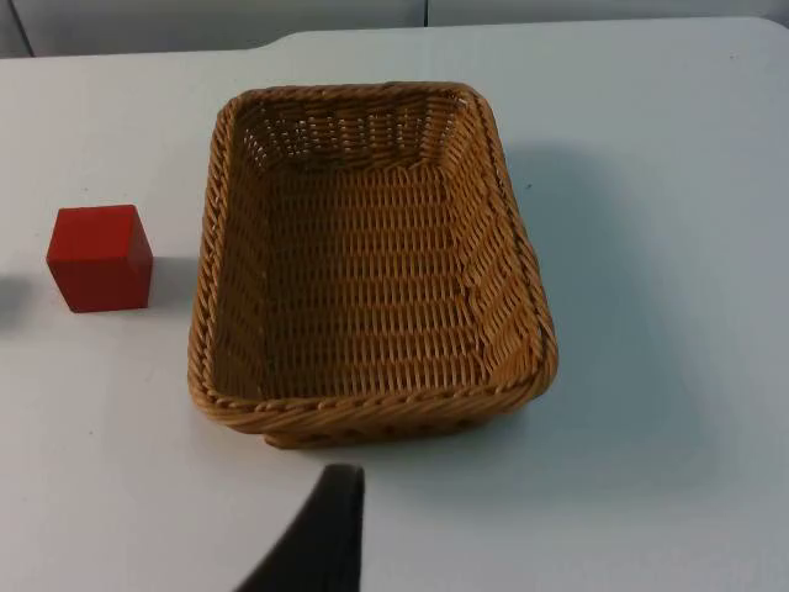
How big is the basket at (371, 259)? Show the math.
Real size ≈ 20.7 cm
Opposite edges: (198, 271), (537, 258)
Apparent size = √((537 − 198)² + (271 − 258)²) = 339 px
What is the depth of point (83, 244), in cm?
48.6
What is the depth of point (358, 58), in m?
0.727
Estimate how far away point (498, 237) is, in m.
0.490
